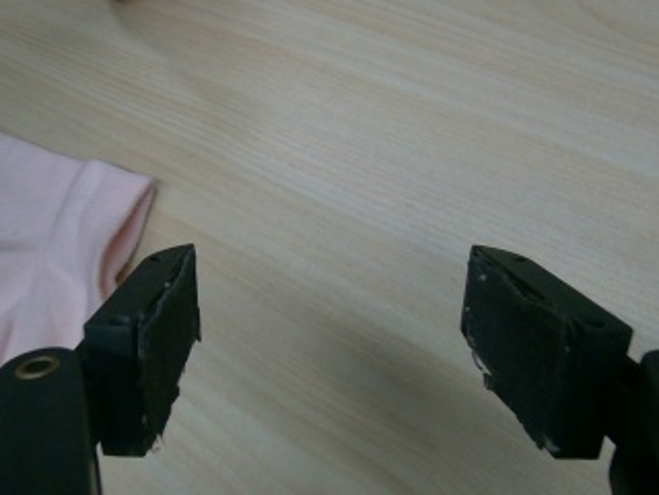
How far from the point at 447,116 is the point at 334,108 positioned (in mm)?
40

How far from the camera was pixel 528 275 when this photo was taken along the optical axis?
0.085m

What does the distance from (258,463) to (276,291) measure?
52 millimetres

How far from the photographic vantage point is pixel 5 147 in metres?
0.179

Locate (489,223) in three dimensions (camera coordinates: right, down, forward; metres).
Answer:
(0.050, -0.008, 0.147)

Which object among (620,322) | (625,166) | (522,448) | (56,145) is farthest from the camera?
(56,145)

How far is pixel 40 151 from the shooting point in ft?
0.574

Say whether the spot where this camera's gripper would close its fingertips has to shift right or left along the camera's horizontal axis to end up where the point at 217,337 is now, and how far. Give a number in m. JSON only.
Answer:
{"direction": "left", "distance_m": 0.036}

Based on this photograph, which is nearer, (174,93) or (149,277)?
(149,277)

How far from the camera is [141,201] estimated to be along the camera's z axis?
0.529 ft

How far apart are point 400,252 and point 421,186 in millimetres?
24

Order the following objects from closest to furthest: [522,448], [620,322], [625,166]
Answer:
[620,322]
[522,448]
[625,166]

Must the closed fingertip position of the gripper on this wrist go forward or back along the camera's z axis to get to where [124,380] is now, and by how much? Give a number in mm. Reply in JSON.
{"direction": "back", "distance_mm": 48}

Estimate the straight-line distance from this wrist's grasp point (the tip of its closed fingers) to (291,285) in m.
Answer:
0.037

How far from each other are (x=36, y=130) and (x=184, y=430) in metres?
0.140

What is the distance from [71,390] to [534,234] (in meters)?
0.133

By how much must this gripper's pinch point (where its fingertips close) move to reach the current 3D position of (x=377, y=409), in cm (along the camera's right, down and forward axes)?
(1.5, 4.1, 2.0)

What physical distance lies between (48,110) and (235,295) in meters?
0.123

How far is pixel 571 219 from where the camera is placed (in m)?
0.145

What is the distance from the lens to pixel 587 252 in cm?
14.1

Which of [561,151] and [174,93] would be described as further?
[174,93]

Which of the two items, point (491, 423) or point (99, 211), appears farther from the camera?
point (99, 211)

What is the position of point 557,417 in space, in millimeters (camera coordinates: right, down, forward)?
(35, 26, 72)

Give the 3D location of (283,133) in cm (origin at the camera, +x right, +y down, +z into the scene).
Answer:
(-1.8, -4.3, 16.6)

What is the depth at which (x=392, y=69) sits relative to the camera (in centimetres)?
17.0

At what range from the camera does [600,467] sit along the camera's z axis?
0.380 ft

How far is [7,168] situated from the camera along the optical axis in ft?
0.570
